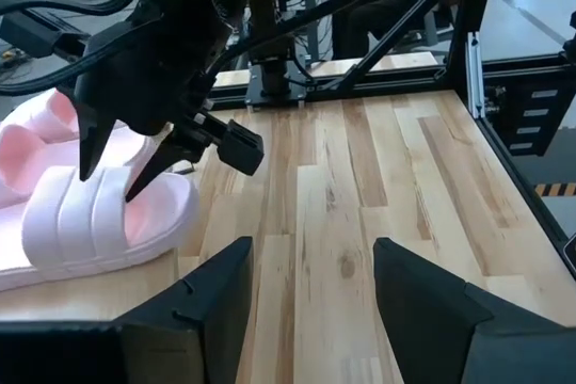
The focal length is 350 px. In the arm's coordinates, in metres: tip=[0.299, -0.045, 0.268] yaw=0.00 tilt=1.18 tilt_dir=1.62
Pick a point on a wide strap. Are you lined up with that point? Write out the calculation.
Wide strap: pixel (73, 225)
Going straight down, the gripper lands: below the image
Error right in the image ≈ -0.185 m
Error up in the image ≈ 0.109 m
Image right, in the arm's axes = (cos(yaw), sin(yaw)) = (cos(0.00), sin(0.00)) = (1.000, 0.000)
Image up, in the arm's axes = (-sin(yaw), cos(yaw)) = (0.000, 1.000)
Move = error right × image right + error up × image up = -0.185 × (1.000, 0.000) + 0.109 × (0.000, 1.000) = (-0.185, 0.109) m
Goal = tip + move = (0.299, -0.045) + (-0.185, 0.109) = (0.114, 0.064) m
Length of the move = √((-0.185)² + 0.109²) = 0.215 m
Lined up (within 0.02 m)? 0.215 ≥ 0.02, so no
